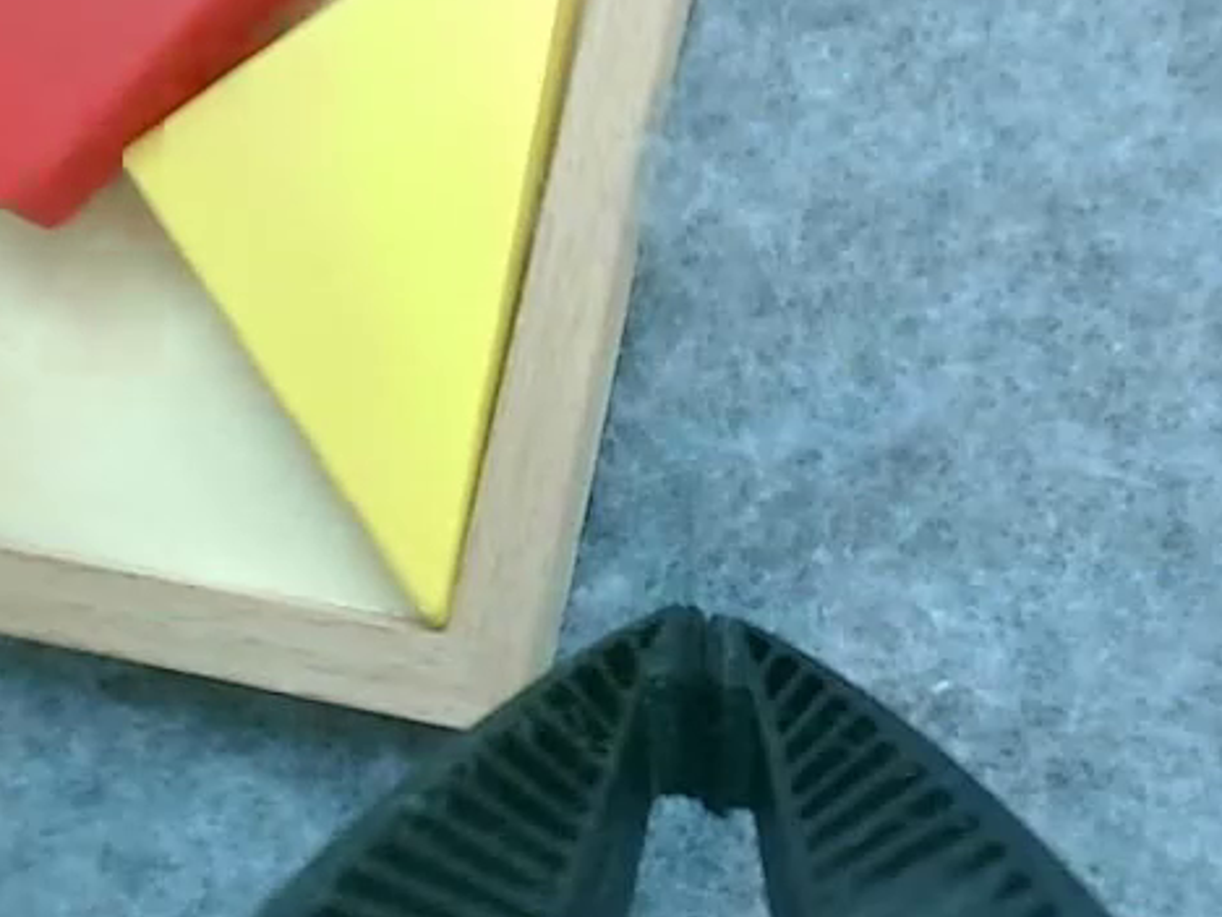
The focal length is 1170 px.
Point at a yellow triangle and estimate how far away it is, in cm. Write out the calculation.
Position in the image: (345, 189)
Endpoints: (138, 144), (525, 229)
Span in the image = sqrt((525 - 138)^2 + (229 - 144)^2) = 396 px
Real span: about 4.7 cm
Distance from the camera = focal length * real span / span in the image = 1170 * 4.7 / 396 = 13.9 cm
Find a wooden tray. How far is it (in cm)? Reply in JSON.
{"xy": [118, 497], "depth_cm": 14.0}
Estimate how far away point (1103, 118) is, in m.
0.141
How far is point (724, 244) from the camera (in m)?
0.141
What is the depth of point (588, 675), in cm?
11.0
